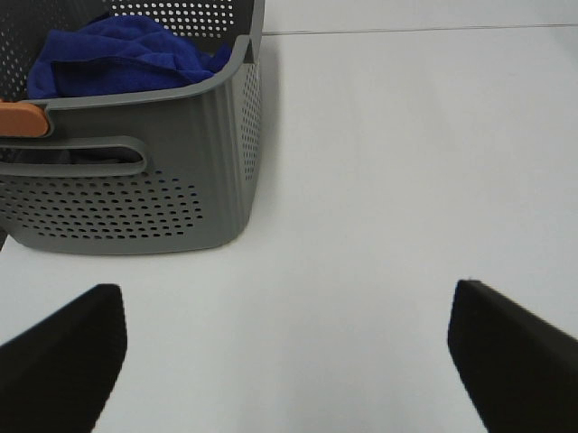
Prompt: Along the approach axis only, how far from the fingertips to the grey perforated basket at (144, 195) in mm?
Response: 229 millimetres

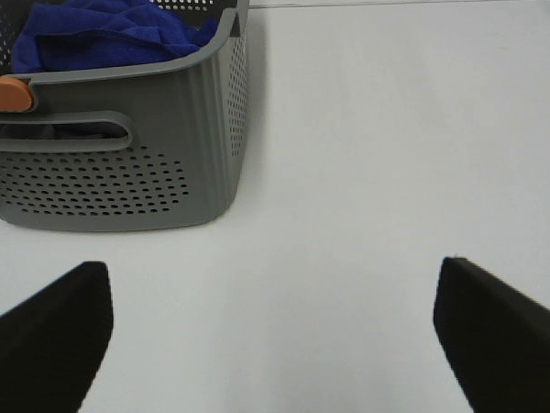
Prompt: Along the approach axis only, how far from the fingertips to the grey perforated basket at (157, 165) in mm?
Response: 230 millimetres

